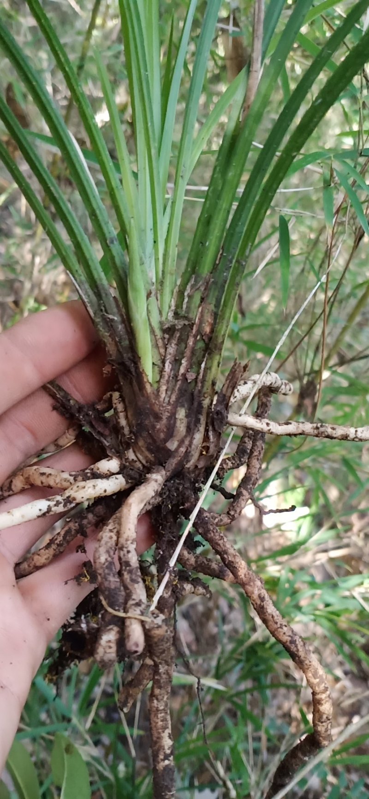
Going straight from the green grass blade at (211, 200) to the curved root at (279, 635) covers 12 cm.
